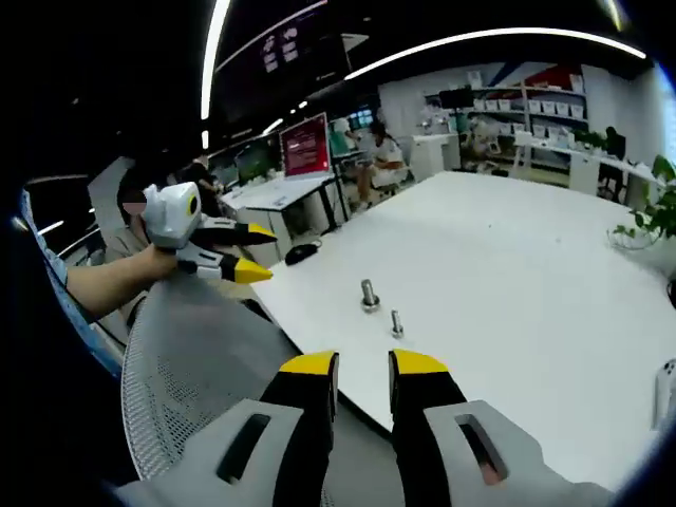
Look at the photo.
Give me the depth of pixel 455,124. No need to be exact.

3.81 m.

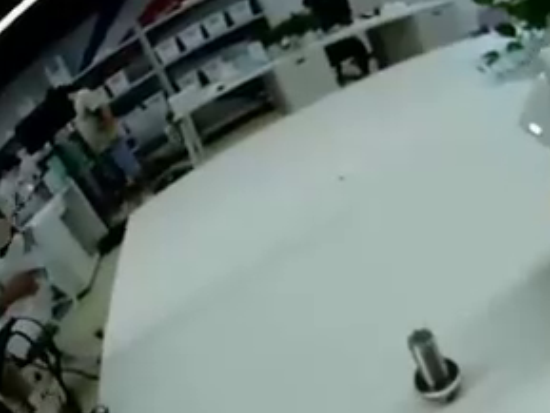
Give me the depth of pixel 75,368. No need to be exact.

2.37 m.

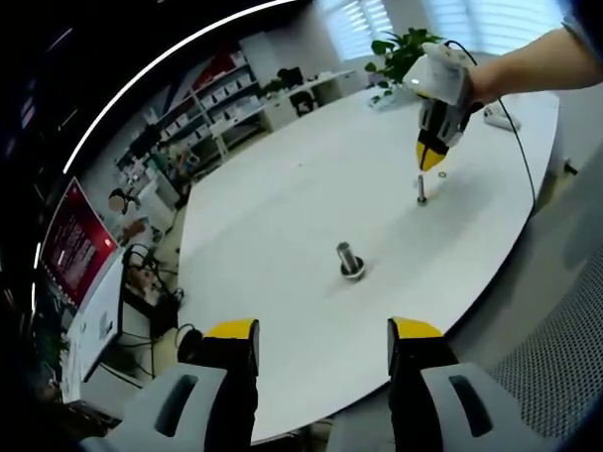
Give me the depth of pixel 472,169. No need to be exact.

0.34 m.

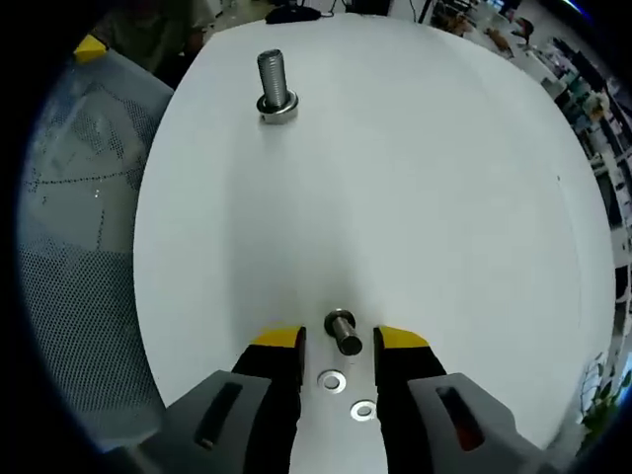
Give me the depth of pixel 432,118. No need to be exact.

0.19 m.

